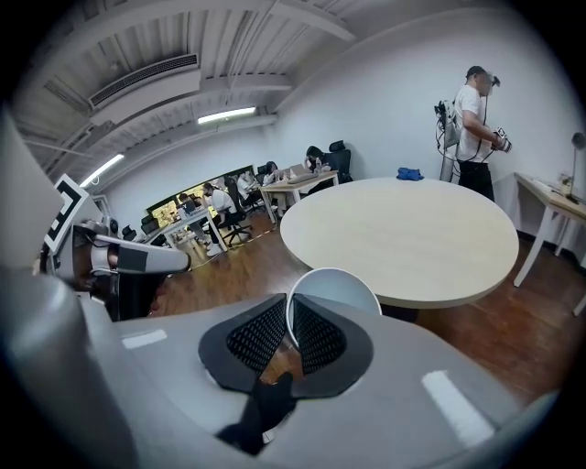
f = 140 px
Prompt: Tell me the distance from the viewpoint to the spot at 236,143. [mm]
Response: 3229 mm

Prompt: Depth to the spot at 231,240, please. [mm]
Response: 2150 mm

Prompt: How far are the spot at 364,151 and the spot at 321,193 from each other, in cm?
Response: 161.1 cm

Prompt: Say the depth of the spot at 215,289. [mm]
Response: 1319 mm

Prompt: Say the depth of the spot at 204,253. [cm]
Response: 216.9 cm

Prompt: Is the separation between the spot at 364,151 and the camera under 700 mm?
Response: no

